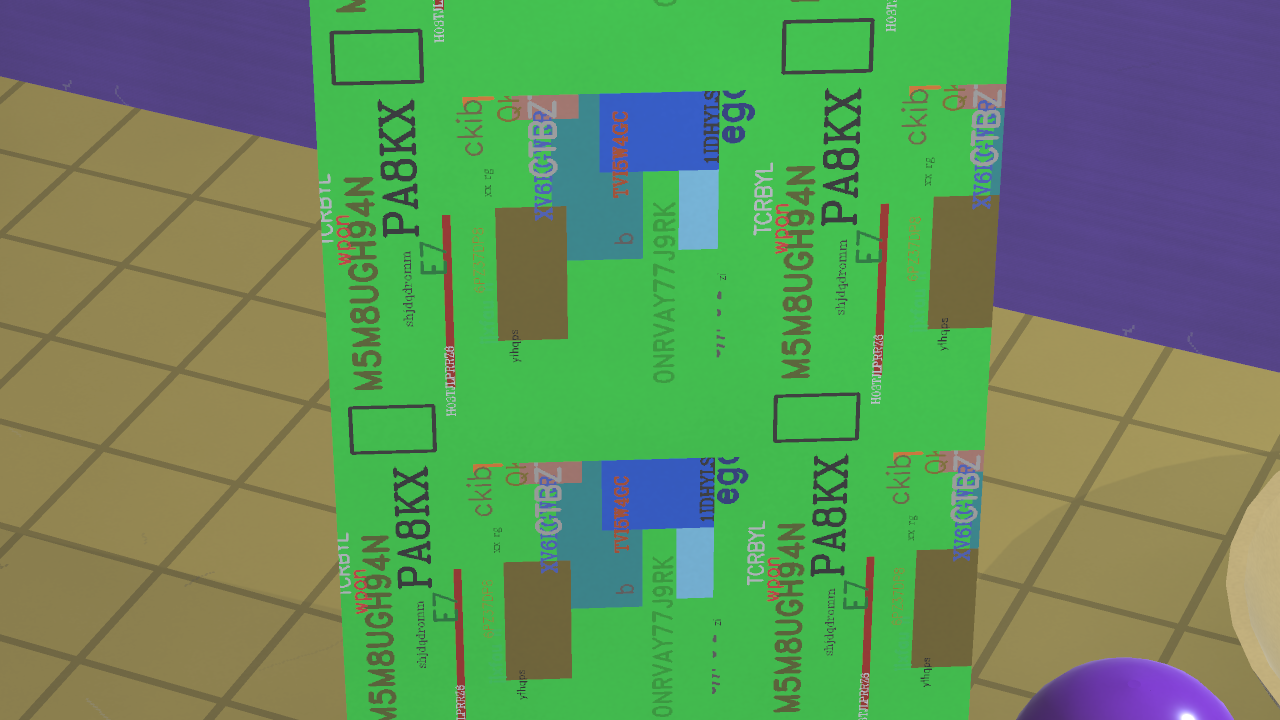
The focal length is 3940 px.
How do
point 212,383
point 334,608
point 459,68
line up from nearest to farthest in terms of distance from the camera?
point 459,68, point 334,608, point 212,383

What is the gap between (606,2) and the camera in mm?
514

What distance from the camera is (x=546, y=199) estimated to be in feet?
1.741

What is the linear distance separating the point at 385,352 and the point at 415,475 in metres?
0.021

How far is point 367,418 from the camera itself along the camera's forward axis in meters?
0.549

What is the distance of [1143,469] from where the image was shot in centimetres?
72.9

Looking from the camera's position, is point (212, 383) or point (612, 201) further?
point (212, 383)

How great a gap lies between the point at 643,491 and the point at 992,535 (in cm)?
16.7

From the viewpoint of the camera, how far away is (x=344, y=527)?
559 mm

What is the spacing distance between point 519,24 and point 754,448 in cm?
7.6

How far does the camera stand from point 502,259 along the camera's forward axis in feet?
1.757

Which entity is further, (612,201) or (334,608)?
(334,608)

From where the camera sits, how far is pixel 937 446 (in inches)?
21.90

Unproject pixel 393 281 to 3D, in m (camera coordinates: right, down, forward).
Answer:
(-0.034, -0.011, 0.537)

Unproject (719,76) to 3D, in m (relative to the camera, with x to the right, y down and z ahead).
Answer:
(0.011, -0.038, 0.521)

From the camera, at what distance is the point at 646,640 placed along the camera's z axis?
1.880 ft

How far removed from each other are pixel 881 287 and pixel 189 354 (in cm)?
25.1

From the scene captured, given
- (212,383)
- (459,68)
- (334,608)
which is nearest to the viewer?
(459,68)

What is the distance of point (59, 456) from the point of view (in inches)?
28.85

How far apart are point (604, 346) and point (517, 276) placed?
0.66 inches

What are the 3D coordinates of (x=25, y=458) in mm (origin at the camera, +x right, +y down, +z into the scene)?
(-114, 18, 732)

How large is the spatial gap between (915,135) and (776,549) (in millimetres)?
70
